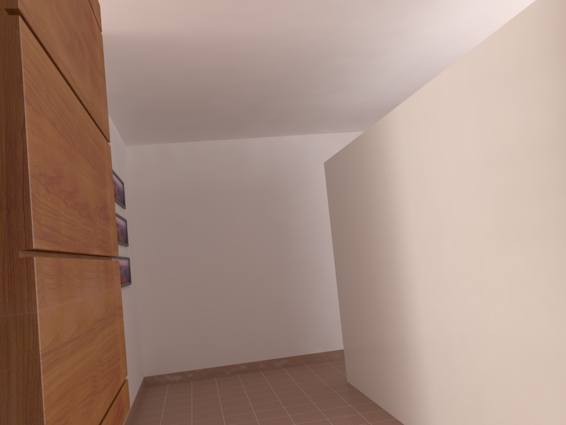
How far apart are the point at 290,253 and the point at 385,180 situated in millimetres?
2652

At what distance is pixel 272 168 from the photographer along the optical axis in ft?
20.3

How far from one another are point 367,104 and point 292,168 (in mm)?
1353

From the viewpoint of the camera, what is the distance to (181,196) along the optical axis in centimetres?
601

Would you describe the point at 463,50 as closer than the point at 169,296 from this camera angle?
Yes

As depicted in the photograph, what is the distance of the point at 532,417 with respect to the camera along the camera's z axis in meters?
2.23

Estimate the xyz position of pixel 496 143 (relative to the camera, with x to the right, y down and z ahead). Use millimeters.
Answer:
(887, -286, 2302)

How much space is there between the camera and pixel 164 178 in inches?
236

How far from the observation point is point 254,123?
5533mm

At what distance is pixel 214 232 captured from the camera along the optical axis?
603cm

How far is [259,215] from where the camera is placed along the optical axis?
6.13 meters

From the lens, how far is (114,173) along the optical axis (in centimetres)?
462

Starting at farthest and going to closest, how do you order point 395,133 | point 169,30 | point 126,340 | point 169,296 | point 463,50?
point 169,296 > point 126,340 > point 463,50 > point 395,133 > point 169,30

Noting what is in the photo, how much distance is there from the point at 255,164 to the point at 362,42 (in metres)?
2.76

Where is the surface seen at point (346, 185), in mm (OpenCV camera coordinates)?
(517, -221, 4527)

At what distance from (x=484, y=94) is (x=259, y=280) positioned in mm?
4059

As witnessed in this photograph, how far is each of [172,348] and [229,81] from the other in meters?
3.02

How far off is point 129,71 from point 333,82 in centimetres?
157

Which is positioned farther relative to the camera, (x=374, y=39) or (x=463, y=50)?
(x=463, y=50)

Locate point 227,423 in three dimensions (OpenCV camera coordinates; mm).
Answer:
(-410, 1553, 4170)

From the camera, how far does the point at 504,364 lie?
2.40 metres

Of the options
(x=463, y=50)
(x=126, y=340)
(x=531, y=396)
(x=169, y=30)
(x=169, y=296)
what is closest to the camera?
(x=531, y=396)

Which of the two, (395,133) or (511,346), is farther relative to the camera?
(395,133)
